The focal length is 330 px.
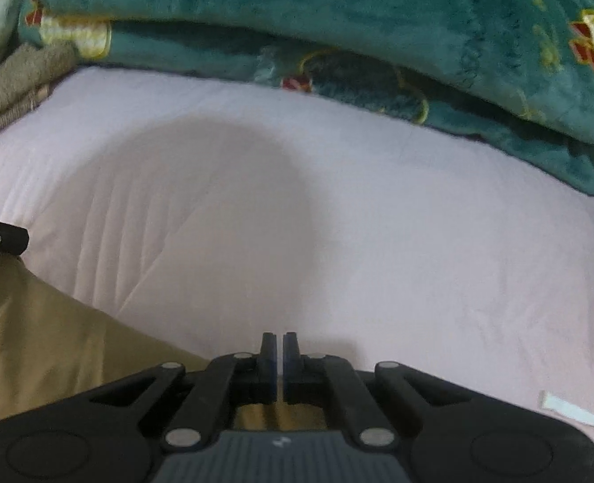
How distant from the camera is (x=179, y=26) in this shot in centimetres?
33.8

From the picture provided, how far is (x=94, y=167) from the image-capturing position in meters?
0.283

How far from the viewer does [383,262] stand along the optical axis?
0.252 meters

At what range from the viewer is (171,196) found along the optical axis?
0.879 ft

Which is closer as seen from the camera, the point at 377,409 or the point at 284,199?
the point at 377,409

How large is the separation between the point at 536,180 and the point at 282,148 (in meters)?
0.347

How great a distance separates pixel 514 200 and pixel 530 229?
42mm

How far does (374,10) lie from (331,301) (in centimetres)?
29.9

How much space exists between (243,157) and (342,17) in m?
0.189

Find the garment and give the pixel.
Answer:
(17, 342)

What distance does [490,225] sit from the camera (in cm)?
29.5

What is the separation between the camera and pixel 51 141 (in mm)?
306

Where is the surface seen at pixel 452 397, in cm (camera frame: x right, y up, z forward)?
(3.8, -3.7, 6.7)

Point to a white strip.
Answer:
(582, 413)

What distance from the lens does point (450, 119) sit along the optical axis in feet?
1.213

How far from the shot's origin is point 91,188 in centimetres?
26.5

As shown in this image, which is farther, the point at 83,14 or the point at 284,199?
the point at 83,14

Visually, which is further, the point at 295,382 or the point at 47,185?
the point at 47,185

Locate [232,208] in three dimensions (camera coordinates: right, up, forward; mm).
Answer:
(-52, 28, 267)
